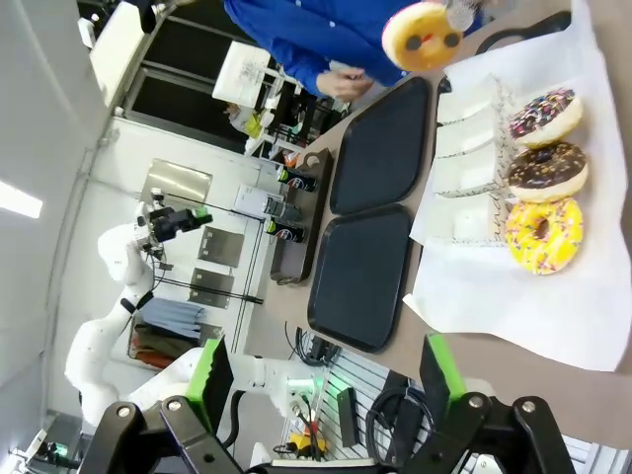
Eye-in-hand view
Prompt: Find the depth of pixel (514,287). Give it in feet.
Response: 1 ft.

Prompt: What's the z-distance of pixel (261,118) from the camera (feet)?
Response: 12 ft.

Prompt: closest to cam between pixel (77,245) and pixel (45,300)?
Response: Pixel (45,300).

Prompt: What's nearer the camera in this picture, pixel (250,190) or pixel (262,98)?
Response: Pixel (262,98).

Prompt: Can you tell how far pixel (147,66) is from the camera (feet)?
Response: 13 ft.

